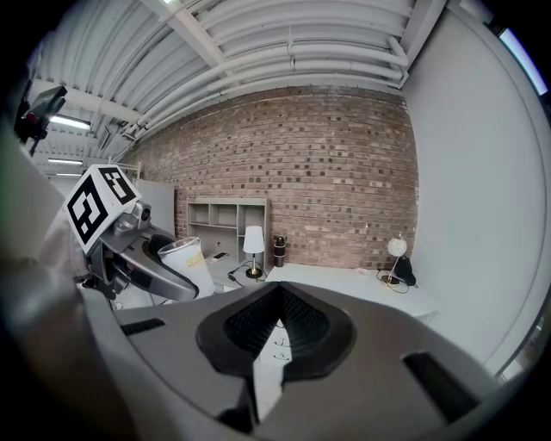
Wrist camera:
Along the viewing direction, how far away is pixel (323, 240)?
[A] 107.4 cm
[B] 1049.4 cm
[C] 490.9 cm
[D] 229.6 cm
A

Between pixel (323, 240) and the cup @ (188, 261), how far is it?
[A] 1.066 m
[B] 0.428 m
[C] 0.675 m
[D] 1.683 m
A

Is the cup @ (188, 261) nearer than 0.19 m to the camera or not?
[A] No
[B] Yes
B

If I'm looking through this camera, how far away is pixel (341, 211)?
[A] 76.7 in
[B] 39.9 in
B

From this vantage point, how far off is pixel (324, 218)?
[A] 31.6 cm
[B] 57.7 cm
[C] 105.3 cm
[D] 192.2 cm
C

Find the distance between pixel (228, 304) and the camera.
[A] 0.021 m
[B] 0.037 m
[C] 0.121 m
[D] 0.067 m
D

